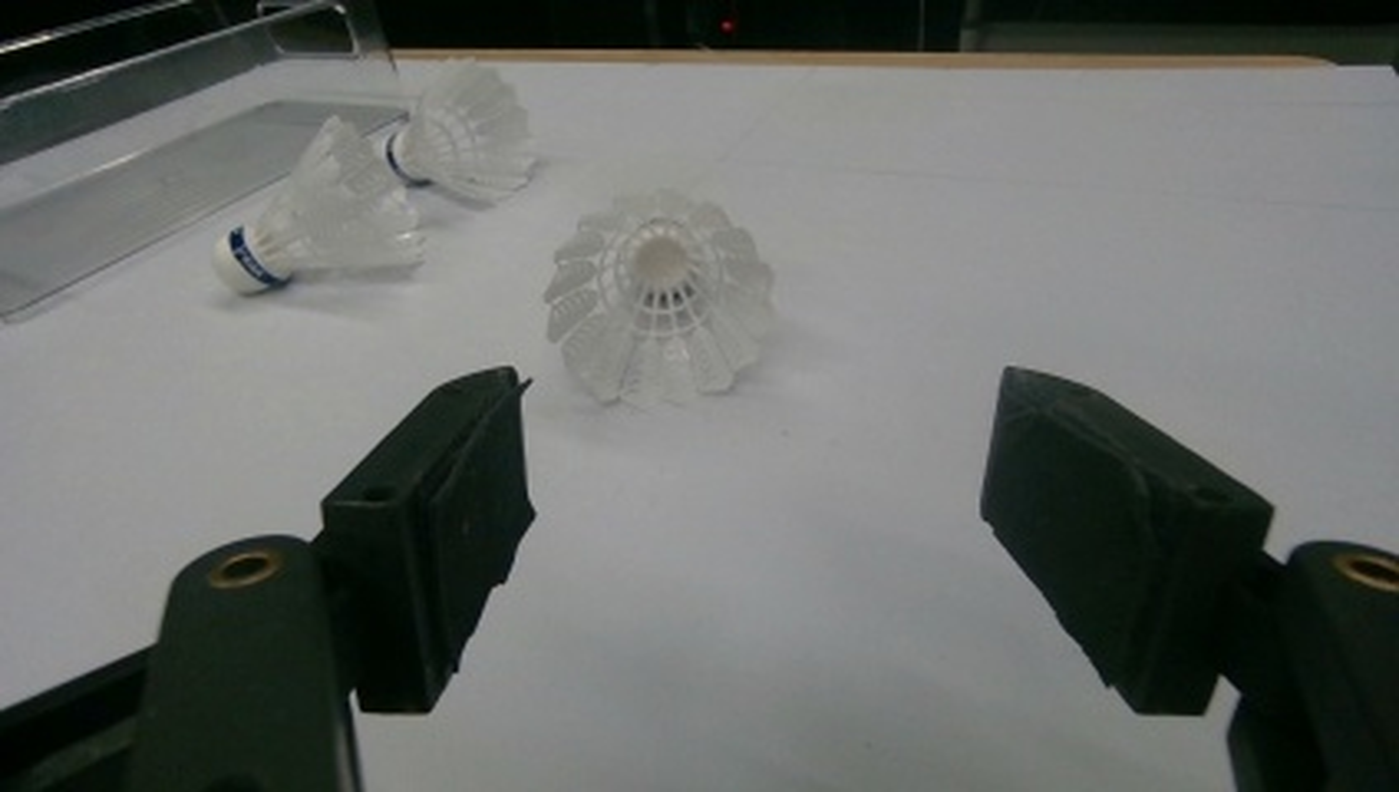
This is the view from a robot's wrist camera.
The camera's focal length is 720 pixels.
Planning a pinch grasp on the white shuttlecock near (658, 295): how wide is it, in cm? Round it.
Roughly 6 centimetres.

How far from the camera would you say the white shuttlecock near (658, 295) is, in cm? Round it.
21 centimetres or so.

